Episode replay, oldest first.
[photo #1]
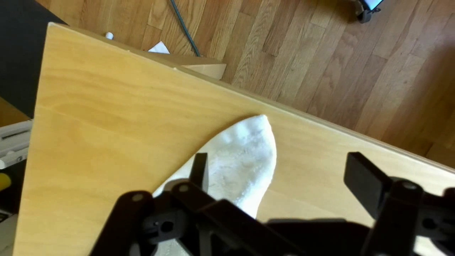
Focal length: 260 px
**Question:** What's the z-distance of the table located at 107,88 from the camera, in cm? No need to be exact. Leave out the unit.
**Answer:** 20

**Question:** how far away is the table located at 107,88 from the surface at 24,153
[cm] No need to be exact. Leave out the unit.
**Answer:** 45

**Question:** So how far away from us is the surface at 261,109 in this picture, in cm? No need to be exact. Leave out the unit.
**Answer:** 19

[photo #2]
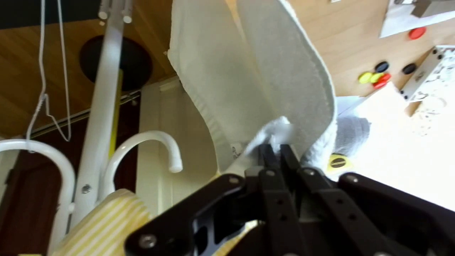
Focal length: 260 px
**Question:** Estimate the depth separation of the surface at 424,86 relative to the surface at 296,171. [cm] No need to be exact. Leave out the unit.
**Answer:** 55

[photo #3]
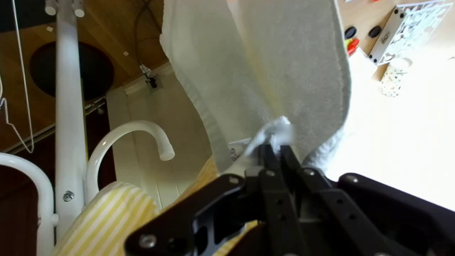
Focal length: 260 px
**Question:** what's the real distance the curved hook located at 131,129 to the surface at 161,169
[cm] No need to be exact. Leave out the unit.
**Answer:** 87

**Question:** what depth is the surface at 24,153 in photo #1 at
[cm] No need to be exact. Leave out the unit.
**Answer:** 51

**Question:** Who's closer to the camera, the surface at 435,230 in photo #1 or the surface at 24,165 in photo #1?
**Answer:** surface at 435,230 in photo #1

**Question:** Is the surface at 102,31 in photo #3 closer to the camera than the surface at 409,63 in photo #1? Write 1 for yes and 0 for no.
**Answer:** 0

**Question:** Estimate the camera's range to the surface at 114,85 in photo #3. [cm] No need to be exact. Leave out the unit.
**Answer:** 147

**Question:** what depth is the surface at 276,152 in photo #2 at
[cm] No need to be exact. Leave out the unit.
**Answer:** 16

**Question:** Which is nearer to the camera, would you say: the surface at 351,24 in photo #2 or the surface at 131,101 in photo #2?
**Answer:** surface at 351,24 in photo #2

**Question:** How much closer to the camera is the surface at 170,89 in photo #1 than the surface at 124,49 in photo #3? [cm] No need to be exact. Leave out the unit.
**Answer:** 113

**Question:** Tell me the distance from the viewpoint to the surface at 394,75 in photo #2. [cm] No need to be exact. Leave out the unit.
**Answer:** 68

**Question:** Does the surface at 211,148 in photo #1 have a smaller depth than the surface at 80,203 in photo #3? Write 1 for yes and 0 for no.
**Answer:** 1

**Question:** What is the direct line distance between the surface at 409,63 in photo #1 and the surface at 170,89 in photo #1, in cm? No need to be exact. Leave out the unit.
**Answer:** 93

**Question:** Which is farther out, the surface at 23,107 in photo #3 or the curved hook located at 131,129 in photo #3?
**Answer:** surface at 23,107 in photo #3

